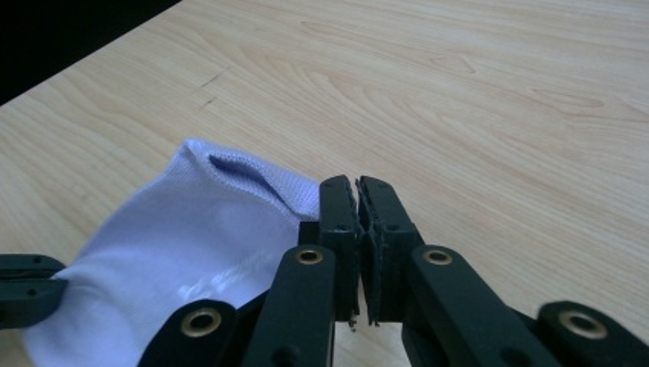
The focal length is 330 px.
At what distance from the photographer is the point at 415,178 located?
0.561 feet

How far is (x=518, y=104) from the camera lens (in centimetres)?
19.1

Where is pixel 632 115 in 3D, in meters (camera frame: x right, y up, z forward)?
(0.165, 0.037, 0.176)

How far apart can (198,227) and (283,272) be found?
0.241 ft

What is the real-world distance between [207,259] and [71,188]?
0.439 ft

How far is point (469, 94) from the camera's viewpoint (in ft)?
0.664

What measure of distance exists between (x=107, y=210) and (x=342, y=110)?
0.489 feet

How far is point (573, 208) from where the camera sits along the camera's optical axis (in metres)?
0.149

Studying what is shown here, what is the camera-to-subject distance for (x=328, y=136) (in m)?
0.197

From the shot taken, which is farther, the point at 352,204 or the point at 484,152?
the point at 484,152

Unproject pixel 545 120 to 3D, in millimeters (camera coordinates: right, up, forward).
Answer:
(123, 36, 182)

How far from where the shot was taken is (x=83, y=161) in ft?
0.707

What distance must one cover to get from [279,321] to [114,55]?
0.331m

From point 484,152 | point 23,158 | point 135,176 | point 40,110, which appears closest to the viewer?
point 484,152

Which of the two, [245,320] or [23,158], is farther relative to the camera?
[23,158]

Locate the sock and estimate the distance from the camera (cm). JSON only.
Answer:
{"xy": [190, 230], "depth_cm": 12.7}

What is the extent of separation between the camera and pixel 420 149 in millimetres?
182

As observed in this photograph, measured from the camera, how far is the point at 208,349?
0.051m
